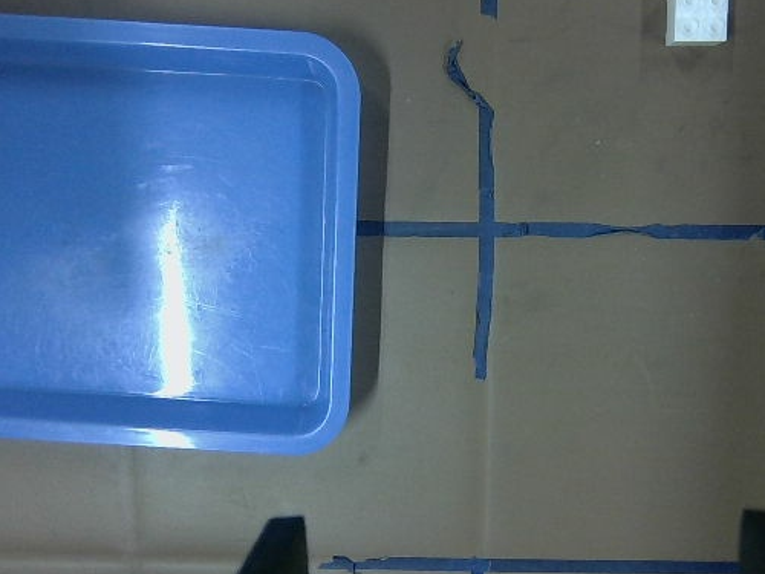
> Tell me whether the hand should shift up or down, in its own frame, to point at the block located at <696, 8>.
up
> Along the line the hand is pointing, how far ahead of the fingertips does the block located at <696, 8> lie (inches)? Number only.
11.3
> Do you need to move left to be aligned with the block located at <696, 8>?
Nope
